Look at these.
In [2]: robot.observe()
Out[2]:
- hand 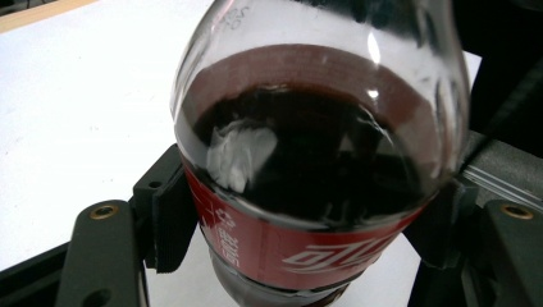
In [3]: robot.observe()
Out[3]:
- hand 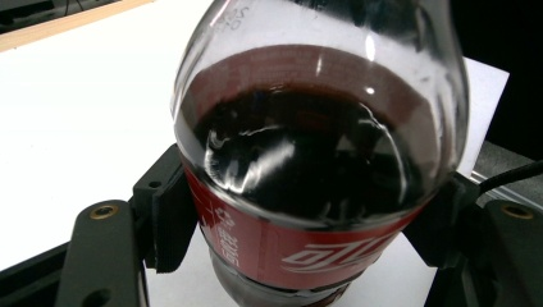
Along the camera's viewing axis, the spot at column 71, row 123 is 10.4 inches out.
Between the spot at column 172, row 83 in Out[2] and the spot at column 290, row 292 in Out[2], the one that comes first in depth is the spot at column 290, row 292 in Out[2].
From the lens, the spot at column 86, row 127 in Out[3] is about 10.3 inches away.
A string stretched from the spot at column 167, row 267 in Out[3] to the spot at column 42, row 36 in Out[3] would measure 18.5 inches.
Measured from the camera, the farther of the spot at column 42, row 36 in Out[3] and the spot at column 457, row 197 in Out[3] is the spot at column 42, row 36 in Out[3].
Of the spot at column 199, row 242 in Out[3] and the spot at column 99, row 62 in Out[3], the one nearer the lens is the spot at column 199, row 242 in Out[3].
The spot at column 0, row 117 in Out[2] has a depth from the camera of 9.7 inches.
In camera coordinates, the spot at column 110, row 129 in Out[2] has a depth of 9.8 inches.
